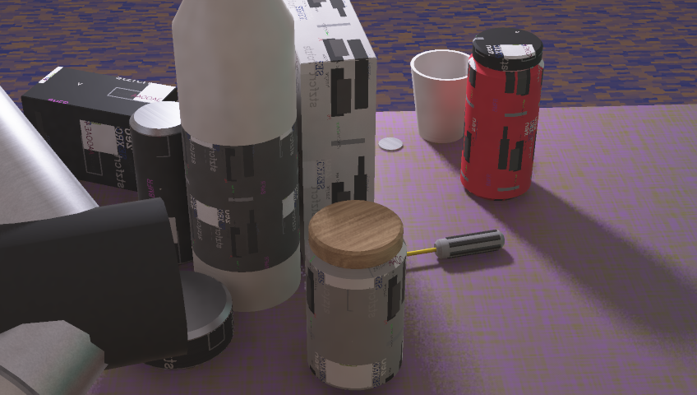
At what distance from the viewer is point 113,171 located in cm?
103.3

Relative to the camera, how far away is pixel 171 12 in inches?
127.97

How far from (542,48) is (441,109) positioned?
6.03 inches

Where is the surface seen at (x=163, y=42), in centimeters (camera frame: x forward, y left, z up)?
(308.4, 51.3, 43.1)

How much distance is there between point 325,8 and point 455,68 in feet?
0.786

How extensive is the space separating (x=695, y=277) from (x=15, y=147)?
0.571 metres

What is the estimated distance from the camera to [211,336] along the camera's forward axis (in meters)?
0.826

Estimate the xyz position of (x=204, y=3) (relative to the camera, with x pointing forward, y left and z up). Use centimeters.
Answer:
(76.4, 9.9, 13.3)

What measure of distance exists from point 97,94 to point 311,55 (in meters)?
0.271

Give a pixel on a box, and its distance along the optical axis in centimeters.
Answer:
(333, 107), 86.1 centimeters

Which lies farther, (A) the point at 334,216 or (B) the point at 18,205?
(A) the point at 334,216

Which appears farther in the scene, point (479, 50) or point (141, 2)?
point (141, 2)

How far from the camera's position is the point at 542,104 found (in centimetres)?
279.4

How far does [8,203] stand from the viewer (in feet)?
2.058

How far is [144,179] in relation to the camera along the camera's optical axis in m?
0.895

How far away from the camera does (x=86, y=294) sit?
1.957 ft

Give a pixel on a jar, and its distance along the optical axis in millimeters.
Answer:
(501, 113), 969 millimeters

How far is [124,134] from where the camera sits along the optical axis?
100.4 centimetres

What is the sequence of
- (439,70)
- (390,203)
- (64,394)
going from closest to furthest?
(64,394) < (390,203) < (439,70)
